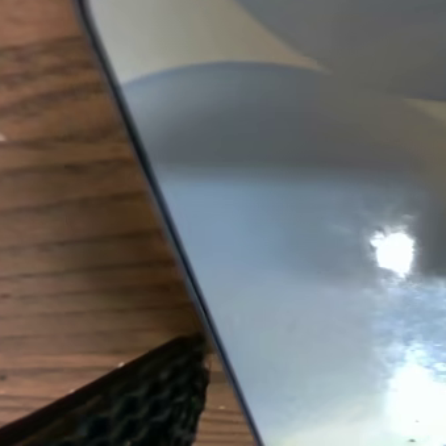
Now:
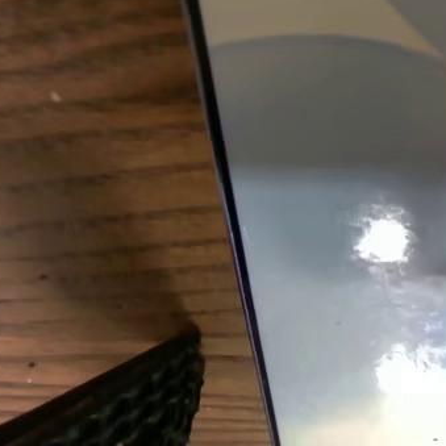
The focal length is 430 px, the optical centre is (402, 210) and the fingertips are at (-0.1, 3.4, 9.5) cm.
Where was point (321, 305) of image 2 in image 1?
[273, 308]
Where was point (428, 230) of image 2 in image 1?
[360, 230]
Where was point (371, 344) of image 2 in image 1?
[330, 345]
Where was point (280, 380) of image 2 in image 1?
[251, 387]
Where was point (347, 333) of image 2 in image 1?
[304, 336]
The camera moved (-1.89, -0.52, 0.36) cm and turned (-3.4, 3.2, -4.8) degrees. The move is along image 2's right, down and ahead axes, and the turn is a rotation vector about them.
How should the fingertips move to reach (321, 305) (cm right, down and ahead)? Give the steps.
In image 1: (273, 308)
Lens distortion: small
With the camera's turn undone = (273, 308) rotated by (3.4, -3.2, 4.8) degrees = (241, 271)
Parallax in x = 241 − 321 = -80 px
Pixels from centre = 241 − 402 = -161 px
Depth = (focal length × move right − pixels from centre × move ahead) / parallax = (430 × (-1.89) − (-161) × 0.36) / (-80) = (-812.7 − (-57.96)) / (-80) = -754.74 / (-80) = 9.4 cm
Right of the camera = (x − centre x) × depth / focal length = (321 − 402) × 9.4 / 430 = -1.8 cm
Down from the camera = (y − centre y) × depth / focal length = (305 − 210) × 9.4 / 430 = 2.1 cm
From the fingertips = (right, down, depth) − fingertips = (-1.8, 2.1, 9.4) − (-0.1, 3.4, 9.5) = (-1.7, -1.3, -0.1) cm
If I closed now, would that point be between the fingertips? maybe
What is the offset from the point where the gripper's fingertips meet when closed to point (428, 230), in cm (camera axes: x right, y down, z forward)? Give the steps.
In image 1: (360, 230)
Lens distortion: small
With the camera's turn undone = (360, 230) rotated by (3.4, -3.2, 4.8) degrees = (335, 200)
Parallax in x = 335 − 428 = -93 px
Pixels from centre = 335 − 402 = -67 px
Depth = (focal length × move right − pixels from centre × move ahead) / parallax = (430 × (-1.89) − (-67) × 0.36) / (-93) = (-812.7 − (-24.12)) / (-93) = -788.58 / (-93) = 8.5 cm
Right of the camera = (x − centre x) × depth / focal length = (428 − 402) × 8.5 / 430 = 0.5 cm
Down from the camera = (y − centre y) × depth / focal length = (230 − 210) × 8.5 / 430 = 0.4 cm
From the fingertips = (right, down, depth) − fingertips = (0.5, 0.4, 8.5) − (-0.1, 3.4, 9.5) = (0.6, -3.0, -1.0) cm
If I closed now, would that point be between the fingertips? no
